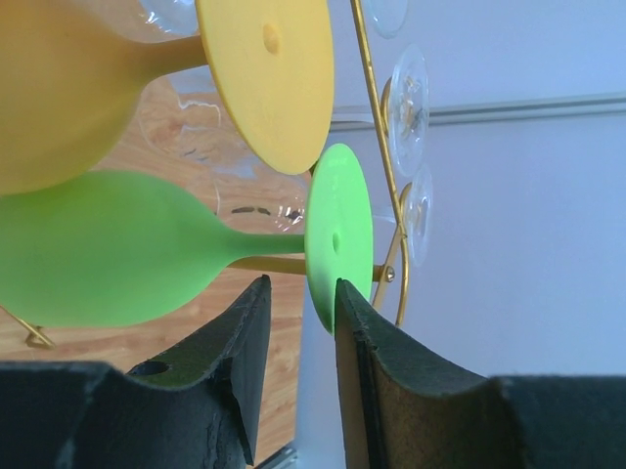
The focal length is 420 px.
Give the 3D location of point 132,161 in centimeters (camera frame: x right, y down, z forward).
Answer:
(-20.9, -8.4, 48.4)

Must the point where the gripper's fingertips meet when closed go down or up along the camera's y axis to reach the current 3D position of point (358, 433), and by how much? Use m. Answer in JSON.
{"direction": "down", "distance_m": 0.021}

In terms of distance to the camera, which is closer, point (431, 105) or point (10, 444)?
point (10, 444)

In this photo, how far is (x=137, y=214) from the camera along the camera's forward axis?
0.586 ft

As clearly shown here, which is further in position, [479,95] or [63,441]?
[479,95]

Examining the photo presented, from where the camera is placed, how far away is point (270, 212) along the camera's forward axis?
30.49 inches

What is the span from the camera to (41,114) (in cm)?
13.2

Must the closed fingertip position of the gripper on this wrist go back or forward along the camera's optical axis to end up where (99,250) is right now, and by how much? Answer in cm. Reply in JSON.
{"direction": "forward", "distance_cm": 2.8}

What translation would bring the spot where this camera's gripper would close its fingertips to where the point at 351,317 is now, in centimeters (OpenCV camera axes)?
(1.4, 0.2, -4.3)

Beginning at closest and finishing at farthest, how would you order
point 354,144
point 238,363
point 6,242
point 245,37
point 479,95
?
point 238,363 → point 245,37 → point 6,242 → point 479,95 → point 354,144

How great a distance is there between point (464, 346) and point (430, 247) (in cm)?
19.9

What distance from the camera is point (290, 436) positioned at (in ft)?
2.89

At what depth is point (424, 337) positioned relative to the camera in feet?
2.75

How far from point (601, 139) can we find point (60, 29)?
2.843 feet

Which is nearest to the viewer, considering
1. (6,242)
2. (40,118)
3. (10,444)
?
(10,444)

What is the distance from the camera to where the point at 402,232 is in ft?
0.90

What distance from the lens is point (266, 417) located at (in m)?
0.79

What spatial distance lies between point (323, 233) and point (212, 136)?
0.51 metres

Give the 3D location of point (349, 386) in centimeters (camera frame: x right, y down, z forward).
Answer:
(0.8, 3.5, 9.7)

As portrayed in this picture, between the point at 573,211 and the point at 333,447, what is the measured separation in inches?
26.04

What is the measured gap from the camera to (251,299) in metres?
0.12

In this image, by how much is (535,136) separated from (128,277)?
81.9cm

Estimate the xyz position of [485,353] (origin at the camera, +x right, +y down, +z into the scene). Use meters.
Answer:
(0.321, 0.221, 0.788)

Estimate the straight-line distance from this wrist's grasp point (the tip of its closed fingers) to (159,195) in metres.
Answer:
0.08

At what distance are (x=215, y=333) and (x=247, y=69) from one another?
62mm

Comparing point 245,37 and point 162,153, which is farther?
point 162,153

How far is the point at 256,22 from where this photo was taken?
0.10 meters
